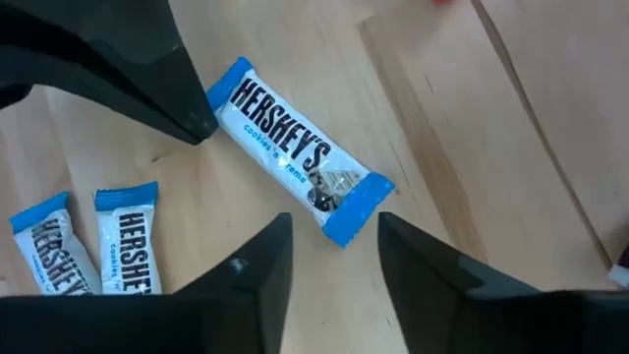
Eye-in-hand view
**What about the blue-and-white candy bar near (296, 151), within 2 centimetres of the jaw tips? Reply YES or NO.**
NO

